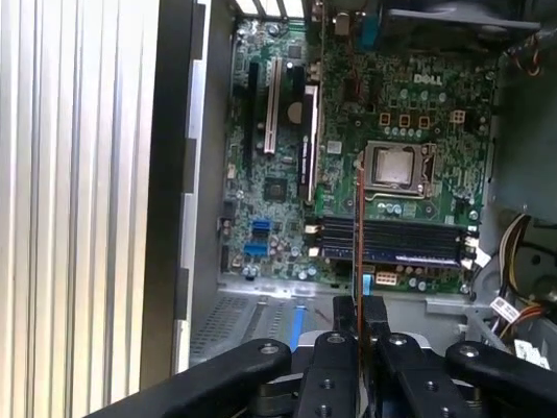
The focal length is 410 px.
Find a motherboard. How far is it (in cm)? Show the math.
Location: (387, 109)
Endpoints: (226, 145), (485, 170)
Size in pixels = sqrt((485 - 226)^2 + (170 - 145)^2) = 260 px
Real size ≈ 24.5 cm
Depth = focal length * real size / size in pixels = 410 * 24.5 / 260 = 38.6 cm
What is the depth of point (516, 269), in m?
0.41
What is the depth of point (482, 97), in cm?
38.4
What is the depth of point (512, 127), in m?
0.36
